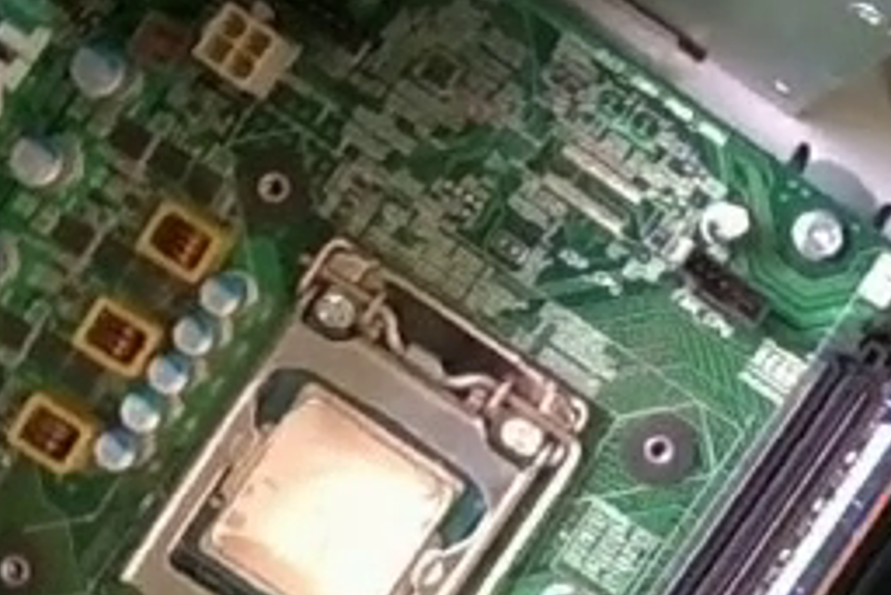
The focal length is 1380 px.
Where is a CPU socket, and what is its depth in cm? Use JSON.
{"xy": [367, 499], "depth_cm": 21.8}
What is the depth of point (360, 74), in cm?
22.1
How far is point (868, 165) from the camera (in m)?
0.235
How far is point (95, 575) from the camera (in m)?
0.223
